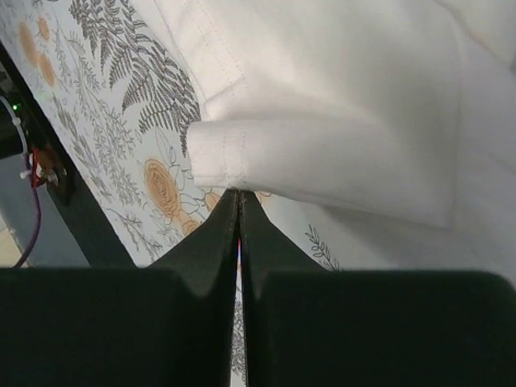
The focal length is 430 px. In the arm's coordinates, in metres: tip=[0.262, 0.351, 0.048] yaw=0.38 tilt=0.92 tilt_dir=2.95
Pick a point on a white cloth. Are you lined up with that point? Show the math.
White cloth: at (346, 14)
Going straight down, the gripper lands at: (301, 165)
Error right in the picture ≈ 0.029 m
Error up in the picture ≈ 0.063 m
Picture right, in the arm's axes = (cos(yaw), sin(yaw)) = (cos(0.38), sin(0.38)) = (0.929, 0.371)
Picture up, in the arm's axes = (-sin(yaw), cos(yaw)) = (-0.371, 0.929)
Move = error right · picture right + error up · picture up = 0.029 · (0.929, 0.371) + 0.063 · (-0.371, 0.929) = (0.004, 0.069) m
New position = tip + move = (0.262, 0.351) + (0.004, 0.069) = (0.266, 0.420) m
Length of the move = √(0.004² + 0.069²) = 0.069 m
Lined up (within 0.02 m)? 0.069 ≥ 0.02, so no
